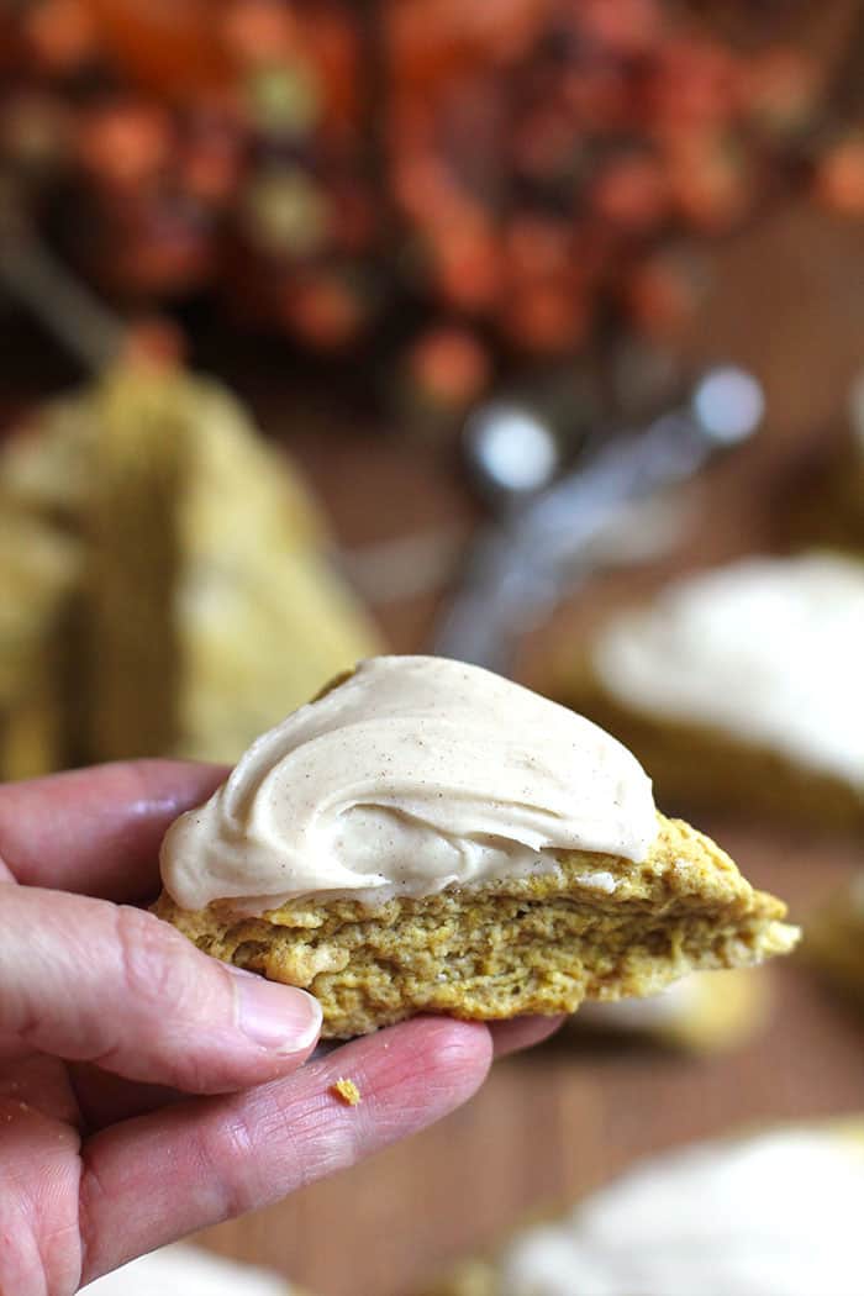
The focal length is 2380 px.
Question: Find which of the metal utensil at (580, 514) and the white frosting swirl at (411, 794) lies farther from the camera.
Answer: the metal utensil

Question: How far is point (801, 752) from the pumpkin scone at (451, 859)?
Answer: about 20.4 cm

Question: Need to know how much deeper point (801, 752) is than the pumpkin scone at (451, 859).
Answer: about 18.9 cm

Question: Please compare point (779, 1055) and point (644, 379) and say which is nearer to the camera.
Answer: point (779, 1055)

Question: I want to know how far point (625, 68) is from the camera.
Answer: about 61.2 cm

Question: Say how far the white frosting swirl at (411, 794) is from the metal utensil at (580, 514).
Answer: about 28.6 cm

